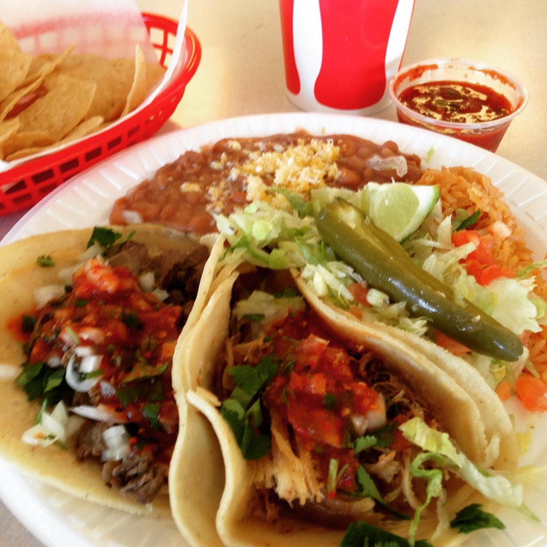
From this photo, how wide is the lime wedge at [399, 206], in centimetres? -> around 2.5 centimetres
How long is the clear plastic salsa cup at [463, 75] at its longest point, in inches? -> around 2.9 inches
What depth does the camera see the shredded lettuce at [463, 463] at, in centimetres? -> around 24.7 centimetres
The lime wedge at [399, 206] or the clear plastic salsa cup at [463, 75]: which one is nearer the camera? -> the lime wedge
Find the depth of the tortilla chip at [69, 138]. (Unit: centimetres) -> around 36.2 centimetres
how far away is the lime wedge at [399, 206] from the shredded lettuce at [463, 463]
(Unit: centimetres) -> around 11.8 centimetres
